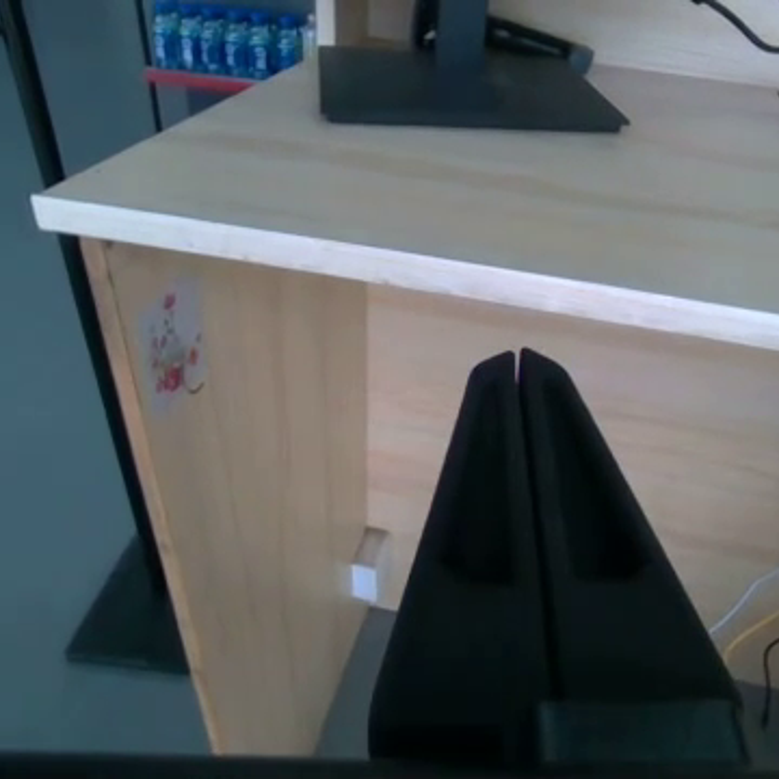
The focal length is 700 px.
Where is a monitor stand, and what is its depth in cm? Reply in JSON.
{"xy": [455, 85], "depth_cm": 53.3}
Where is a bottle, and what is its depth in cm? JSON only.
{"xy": [234, 65], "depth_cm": 126.7}
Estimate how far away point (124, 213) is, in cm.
30.4
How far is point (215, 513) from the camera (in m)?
0.56
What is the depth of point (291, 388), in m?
0.68
